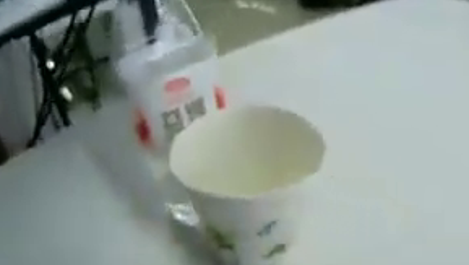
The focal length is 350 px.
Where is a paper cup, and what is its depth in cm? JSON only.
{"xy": [244, 160], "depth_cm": 16.9}
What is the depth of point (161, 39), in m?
0.15
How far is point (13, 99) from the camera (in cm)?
121.9
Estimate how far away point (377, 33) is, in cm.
50.3
